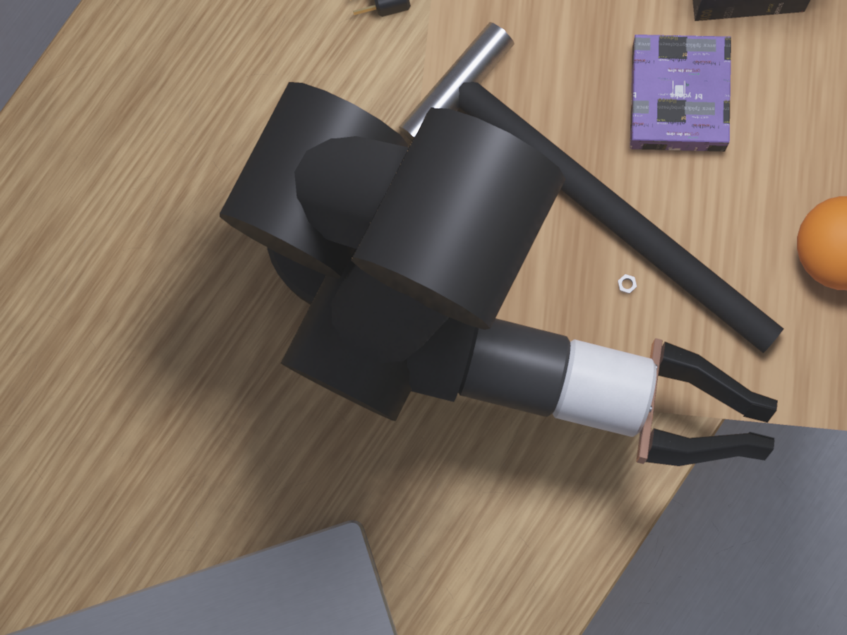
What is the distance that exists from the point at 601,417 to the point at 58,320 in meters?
0.446

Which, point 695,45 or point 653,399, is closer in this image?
point 653,399

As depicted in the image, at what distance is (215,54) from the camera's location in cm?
127.2

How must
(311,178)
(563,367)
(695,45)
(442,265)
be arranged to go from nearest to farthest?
(442,265)
(311,178)
(563,367)
(695,45)

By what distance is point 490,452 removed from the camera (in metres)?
1.212

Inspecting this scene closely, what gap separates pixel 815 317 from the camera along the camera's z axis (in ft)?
3.971

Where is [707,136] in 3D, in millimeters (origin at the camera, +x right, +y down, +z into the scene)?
(218, -139, 1206)

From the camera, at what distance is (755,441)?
110.1 cm

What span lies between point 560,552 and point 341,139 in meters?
0.385

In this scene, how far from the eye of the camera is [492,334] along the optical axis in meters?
1.089

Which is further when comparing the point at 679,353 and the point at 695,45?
the point at 695,45

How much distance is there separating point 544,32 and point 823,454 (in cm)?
91.1

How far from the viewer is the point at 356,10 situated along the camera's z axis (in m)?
1.254

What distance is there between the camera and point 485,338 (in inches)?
42.77

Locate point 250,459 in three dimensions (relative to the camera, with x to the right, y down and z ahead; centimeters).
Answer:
(-13.4, 11.1, 122.3)

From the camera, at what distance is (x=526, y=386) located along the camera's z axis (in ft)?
3.564

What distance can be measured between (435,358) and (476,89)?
0.258 meters
